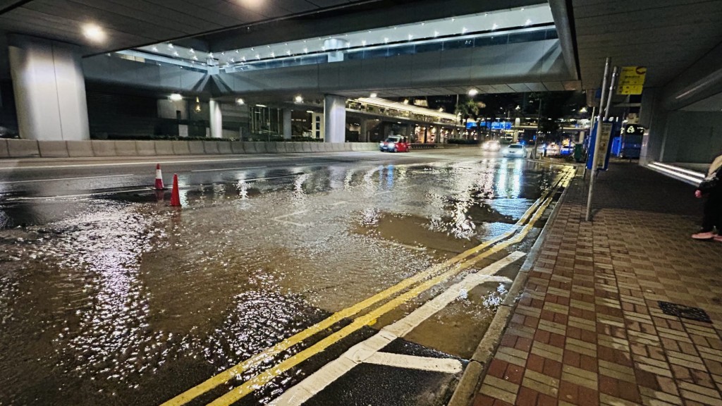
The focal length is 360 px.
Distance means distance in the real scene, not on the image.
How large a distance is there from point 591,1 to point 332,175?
10.1 m

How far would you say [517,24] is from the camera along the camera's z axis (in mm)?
21781

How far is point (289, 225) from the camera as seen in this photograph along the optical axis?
22.9ft

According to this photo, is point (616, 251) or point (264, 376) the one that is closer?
point (264, 376)

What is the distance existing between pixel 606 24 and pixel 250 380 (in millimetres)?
13664

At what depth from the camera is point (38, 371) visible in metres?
2.66

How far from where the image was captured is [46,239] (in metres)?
5.68

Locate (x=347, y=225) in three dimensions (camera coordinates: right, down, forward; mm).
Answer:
(-271, 439, 7164)

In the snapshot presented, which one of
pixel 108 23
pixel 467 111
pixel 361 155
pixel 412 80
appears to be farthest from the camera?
pixel 467 111

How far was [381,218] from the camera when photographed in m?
7.86

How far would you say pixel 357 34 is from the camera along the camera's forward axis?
2762 cm

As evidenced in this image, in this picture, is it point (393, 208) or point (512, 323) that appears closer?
point (512, 323)

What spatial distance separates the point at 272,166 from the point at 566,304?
16.1m

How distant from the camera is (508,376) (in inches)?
103

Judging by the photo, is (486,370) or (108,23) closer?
(486,370)

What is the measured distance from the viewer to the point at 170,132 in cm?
4181

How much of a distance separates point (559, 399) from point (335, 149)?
34.0 m

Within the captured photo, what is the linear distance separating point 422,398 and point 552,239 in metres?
4.86

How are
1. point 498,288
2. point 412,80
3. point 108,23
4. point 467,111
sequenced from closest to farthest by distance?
point 498,288, point 108,23, point 412,80, point 467,111

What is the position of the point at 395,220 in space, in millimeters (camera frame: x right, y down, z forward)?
(722, 379, 7656)

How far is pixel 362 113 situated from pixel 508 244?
43013 millimetres

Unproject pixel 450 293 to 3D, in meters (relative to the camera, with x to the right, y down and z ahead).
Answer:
(1.05, 1.05, 4.22)

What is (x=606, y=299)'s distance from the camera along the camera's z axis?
3.93 m
